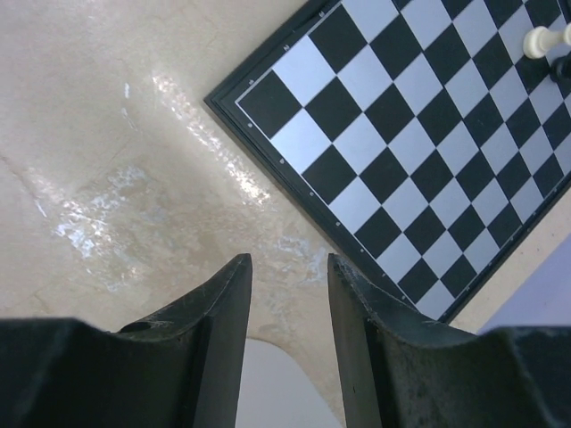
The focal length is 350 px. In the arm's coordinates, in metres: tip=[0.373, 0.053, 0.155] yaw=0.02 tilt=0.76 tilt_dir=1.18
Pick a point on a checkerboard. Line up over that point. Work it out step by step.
Checkerboard: at (405, 118)
Going straight down, the gripper lands at: (229, 209)
Error right in the image ≈ 0.144 m
Error up in the image ≈ 0.072 m
Image right, in the arm's axes = (cos(yaw), sin(yaw)) = (cos(0.02), sin(0.02)) = (1.000, 0.020)
Image up, in the arm's axes = (-sin(yaw), cos(yaw)) = (-0.020, 1.000)
Move = error right × image right + error up × image up = 0.144 × (1.000, 0.020) + 0.072 × (-0.020, 1.000) = (0.143, 0.075) m
Target = tip + move = (0.373, 0.053) + (0.143, 0.075) = (0.516, 0.128) m
Length of the move = √(0.143² + 0.075²) = 0.161 m
Lined up to begin with (within 0.02 m)? 0.161 ≥ 0.02, so no
